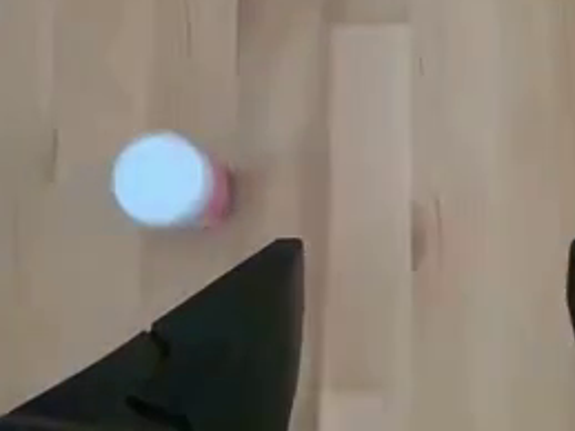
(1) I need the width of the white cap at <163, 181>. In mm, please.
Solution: Around 40mm.
